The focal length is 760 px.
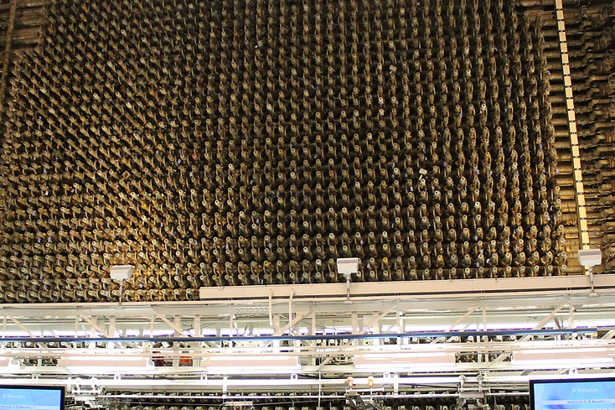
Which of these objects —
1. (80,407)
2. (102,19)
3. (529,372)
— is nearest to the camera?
(529,372)

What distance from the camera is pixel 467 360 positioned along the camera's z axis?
1171 centimetres

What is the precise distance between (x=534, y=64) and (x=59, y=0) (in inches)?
348

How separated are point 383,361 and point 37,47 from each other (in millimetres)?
9649

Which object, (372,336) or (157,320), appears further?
(157,320)

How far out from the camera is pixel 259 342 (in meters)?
10.3

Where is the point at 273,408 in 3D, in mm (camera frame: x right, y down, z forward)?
(-519, 3107, 11524)

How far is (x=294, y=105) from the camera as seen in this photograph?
12853mm

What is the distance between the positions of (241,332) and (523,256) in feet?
15.0

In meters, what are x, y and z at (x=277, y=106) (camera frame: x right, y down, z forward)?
(-0.51, -1.67, 13.02)

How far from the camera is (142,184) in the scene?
13.0 meters

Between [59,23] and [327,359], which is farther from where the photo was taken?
[59,23]

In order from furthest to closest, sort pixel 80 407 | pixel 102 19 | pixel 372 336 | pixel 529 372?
1. pixel 102 19
2. pixel 80 407
3. pixel 529 372
4. pixel 372 336

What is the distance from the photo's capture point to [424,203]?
1190 cm

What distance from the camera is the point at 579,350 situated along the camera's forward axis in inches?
319

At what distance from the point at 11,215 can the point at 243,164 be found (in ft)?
14.2

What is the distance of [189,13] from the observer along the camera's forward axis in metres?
13.8

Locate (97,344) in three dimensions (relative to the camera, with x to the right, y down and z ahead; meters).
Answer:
(-2.98, 1.97, 10.64)

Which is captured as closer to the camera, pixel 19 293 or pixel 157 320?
pixel 157 320

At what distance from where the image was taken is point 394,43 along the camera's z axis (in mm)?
12902

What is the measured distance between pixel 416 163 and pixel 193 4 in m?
5.11

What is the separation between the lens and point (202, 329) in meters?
9.85

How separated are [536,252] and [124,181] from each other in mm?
6868
